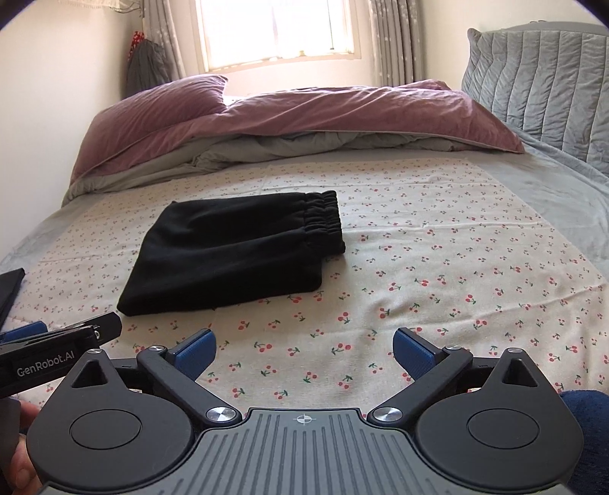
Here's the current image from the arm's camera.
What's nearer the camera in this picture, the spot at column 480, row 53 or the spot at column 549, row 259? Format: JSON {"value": "spot at column 549, row 259"}
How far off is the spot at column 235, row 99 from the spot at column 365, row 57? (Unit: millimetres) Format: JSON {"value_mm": 1834}
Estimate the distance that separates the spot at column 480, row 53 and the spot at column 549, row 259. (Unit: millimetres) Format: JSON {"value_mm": 1553}
